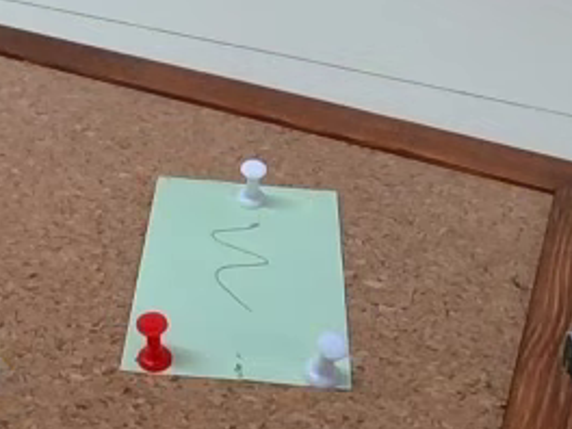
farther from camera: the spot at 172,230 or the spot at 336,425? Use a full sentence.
Checking the spot at 172,230 against the spot at 336,425, the farther from the camera turns out to be the spot at 172,230.
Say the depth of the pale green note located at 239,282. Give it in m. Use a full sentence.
The pale green note located at 239,282 lies at roughly 0.21 meters from the camera.
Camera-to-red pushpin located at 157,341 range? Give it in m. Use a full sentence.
Measured from the camera, the red pushpin located at 157,341 is 0.18 meters away.
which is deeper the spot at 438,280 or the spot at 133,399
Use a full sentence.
Depth comparison of the spot at 438,280 and the spot at 133,399: the farther is the spot at 438,280.
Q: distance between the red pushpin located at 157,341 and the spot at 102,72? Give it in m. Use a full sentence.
The red pushpin located at 157,341 and the spot at 102,72 are 0.14 meters apart.
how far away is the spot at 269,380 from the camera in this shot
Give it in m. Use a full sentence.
Relative to the camera, the spot at 269,380 sits at a depth of 0.18 meters.
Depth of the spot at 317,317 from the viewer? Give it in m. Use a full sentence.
From the viewpoint of this photo, the spot at 317,317 is 0.20 meters away.
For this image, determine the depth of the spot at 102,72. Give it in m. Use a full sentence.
The estimated depth of the spot at 102,72 from the camera is 0.29 meters.
